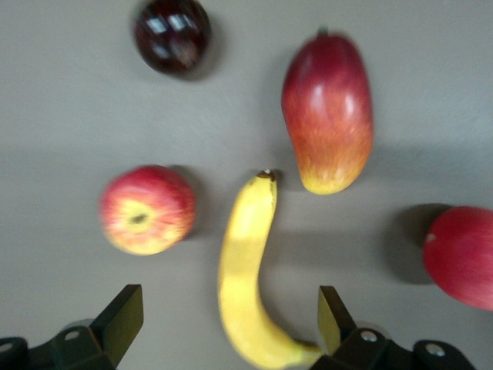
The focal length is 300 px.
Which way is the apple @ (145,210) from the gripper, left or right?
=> Hmm, left.
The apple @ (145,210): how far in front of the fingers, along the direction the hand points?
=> Around 0.064 metres to go.
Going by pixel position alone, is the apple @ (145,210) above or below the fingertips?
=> In the image, the apple @ (145,210) is above the fingertips.
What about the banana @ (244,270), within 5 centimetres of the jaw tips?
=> no
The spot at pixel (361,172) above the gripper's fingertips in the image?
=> Yes.
